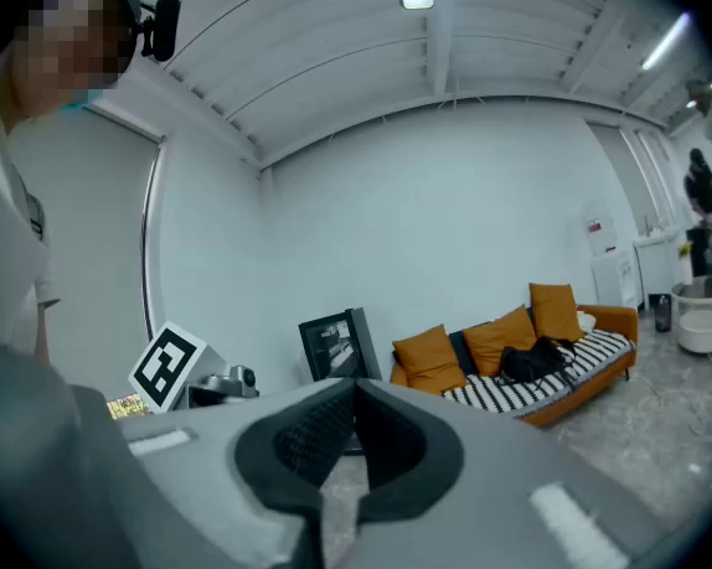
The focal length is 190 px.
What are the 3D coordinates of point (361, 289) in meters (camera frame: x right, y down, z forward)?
(0.046, 0.041, 1.536)

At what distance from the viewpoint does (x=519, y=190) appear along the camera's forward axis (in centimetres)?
124.0

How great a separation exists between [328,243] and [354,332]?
852 millimetres

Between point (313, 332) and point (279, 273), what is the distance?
2.677 ft

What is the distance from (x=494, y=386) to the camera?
34.54 inches

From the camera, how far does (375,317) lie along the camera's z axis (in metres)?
1.500

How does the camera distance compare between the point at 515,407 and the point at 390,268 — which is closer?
the point at 515,407

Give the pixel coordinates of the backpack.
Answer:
[530, 360]

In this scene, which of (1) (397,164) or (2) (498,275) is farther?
(1) (397,164)

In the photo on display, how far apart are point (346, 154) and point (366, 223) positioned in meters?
0.780

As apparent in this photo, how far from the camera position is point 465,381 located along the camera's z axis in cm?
103.9

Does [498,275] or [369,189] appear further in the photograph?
[369,189]

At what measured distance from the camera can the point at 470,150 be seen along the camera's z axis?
4.411 feet

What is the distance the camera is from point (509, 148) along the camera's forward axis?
1.249 meters

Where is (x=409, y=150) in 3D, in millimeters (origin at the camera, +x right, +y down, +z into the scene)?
(494, -1233, 1480)

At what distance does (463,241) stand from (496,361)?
926 mm

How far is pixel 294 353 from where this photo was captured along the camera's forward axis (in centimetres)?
164.1

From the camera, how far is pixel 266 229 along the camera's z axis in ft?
5.576
